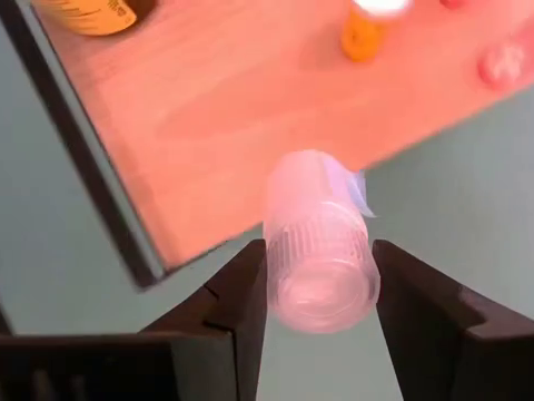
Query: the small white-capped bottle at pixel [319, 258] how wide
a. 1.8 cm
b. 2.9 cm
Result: b
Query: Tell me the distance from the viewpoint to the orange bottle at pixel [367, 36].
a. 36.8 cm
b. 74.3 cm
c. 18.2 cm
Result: c
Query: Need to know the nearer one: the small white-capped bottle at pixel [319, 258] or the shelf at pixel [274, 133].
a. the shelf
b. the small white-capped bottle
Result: b
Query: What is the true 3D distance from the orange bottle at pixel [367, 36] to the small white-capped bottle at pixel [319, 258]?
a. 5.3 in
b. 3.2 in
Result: a
